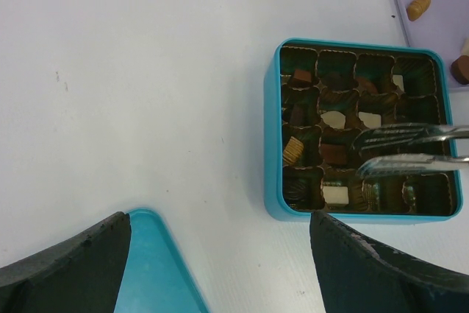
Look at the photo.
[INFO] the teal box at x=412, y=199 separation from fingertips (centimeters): 26.7
